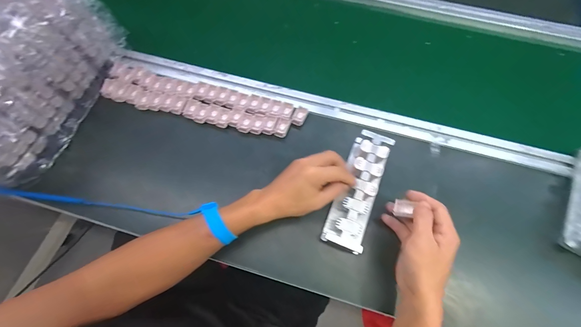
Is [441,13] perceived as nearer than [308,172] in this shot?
No

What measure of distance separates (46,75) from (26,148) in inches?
4.97

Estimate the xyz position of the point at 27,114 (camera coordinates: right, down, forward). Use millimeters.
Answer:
(-421, -78, 403)

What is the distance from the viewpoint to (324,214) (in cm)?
40.7

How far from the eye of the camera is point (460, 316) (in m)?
0.349

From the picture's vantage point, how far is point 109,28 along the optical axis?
49.7 cm

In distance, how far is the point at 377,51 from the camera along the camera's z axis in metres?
0.623

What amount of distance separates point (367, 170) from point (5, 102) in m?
0.537

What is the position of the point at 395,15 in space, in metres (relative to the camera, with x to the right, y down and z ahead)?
(0.237, -0.335, 0.570)

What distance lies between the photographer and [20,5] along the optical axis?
371 millimetres

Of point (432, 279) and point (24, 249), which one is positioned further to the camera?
point (24, 249)

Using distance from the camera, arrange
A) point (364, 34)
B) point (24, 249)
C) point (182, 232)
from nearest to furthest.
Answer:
1. point (182, 232)
2. point (364, 34)
3. point (24, 249)

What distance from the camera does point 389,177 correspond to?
0.432 m

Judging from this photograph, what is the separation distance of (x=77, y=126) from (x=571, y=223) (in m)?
0.858

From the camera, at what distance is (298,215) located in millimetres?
358

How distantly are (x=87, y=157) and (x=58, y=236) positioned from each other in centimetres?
83.7

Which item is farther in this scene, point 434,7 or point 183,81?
point 434,7

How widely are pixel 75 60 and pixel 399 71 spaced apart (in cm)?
70.1

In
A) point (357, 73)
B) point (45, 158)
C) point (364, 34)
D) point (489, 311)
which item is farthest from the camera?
point (357, 73)

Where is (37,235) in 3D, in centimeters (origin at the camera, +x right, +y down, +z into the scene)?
(-99.4, 28.1, 98.9)

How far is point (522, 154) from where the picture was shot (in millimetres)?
449

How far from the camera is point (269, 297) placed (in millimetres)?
459

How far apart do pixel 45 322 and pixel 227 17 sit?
2.903 feet
